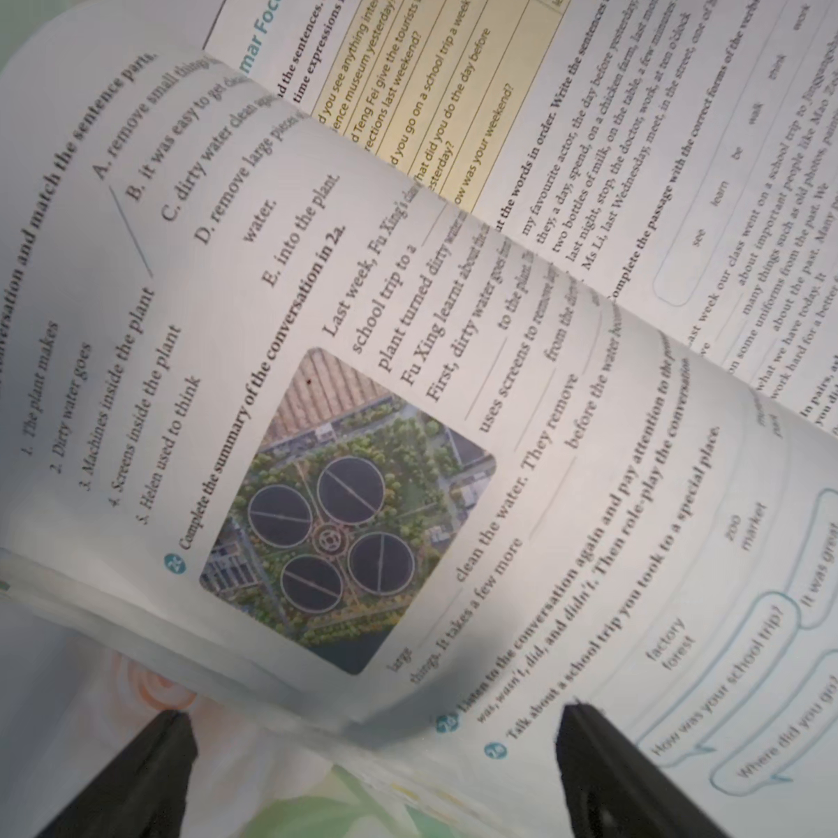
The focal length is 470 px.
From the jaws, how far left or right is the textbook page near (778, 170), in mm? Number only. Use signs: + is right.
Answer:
+118
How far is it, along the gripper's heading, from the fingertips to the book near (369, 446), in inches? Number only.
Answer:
1.2
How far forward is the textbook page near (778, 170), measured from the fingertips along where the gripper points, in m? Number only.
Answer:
0.095
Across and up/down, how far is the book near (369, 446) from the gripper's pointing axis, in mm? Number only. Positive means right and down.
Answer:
-3, -37
